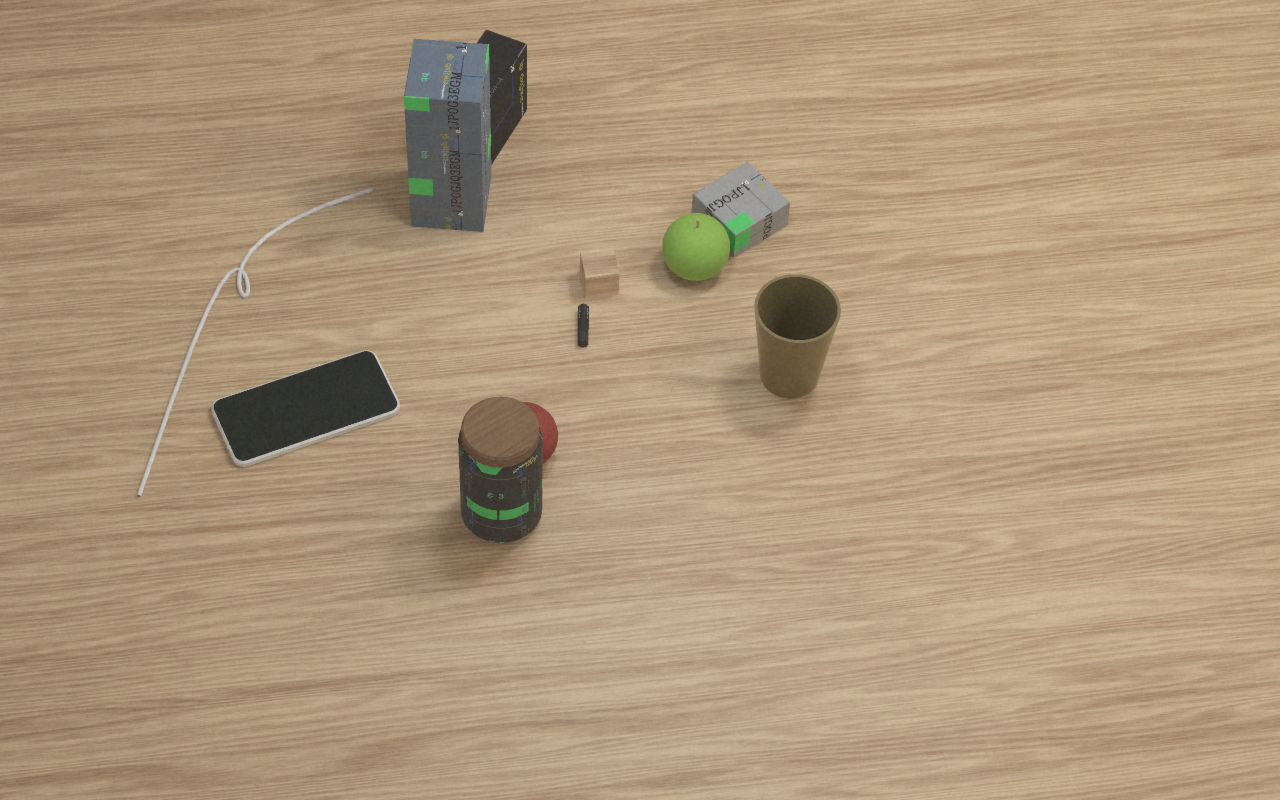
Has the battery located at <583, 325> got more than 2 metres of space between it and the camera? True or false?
True
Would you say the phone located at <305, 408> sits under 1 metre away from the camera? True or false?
False
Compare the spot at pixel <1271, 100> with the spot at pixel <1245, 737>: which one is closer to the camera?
The spot at pixel <1245, 737>
